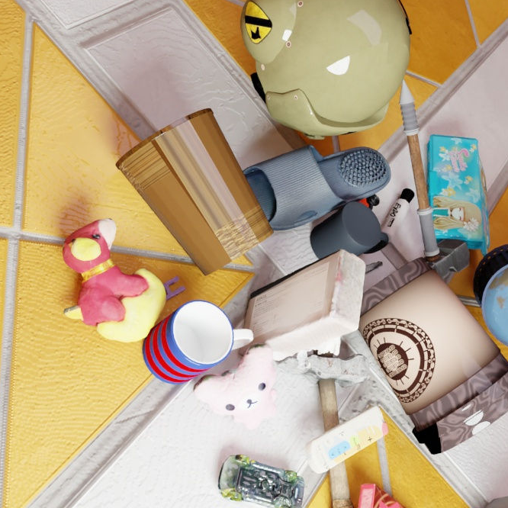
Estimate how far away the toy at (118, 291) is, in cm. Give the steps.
Endpoints: (112, 220), (112, 340)
Actual span ≈ 13.1 cm
Span in the image = 340 - 220 = 120 px
Focal length ≈ 700 px
Depth = focal length * actual span / span in the image = 700 * 13.1 / 120 = 76.4 cm
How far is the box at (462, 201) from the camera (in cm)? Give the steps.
Endpoints: (456, 136), (469, 249)
Actual span ≈ 20.2 cm
Span in the image = sqrt((469 - 456)^2 + (249 - 136)^2) = 114 px
Depth = focal length * actual span / span in the image = 700 * 20.2 / 114 = 124.0 cm
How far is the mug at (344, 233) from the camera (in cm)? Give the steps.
Endpoints: (315, 254), (377, 217)
Actual span ≈ 10.5 cm
Span in the image = sqrt((377 - 315)^2 + (254 - 217)^2) = 72 px
Depth = focal length * actual span / span in the image = 700 * 10.5 / 72 = 102.1 cm
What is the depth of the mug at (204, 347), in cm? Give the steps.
Endpoints: (148, 370), (226, 315)
Actual span ≈ 10.8 cm
Span in the image = sqrt((226 - 148)^2 + (370 - 315)^2) = 95 px
Depth = focal length * actual span / span in the image = 700 * 10.8 / 95 = 79.6 cm
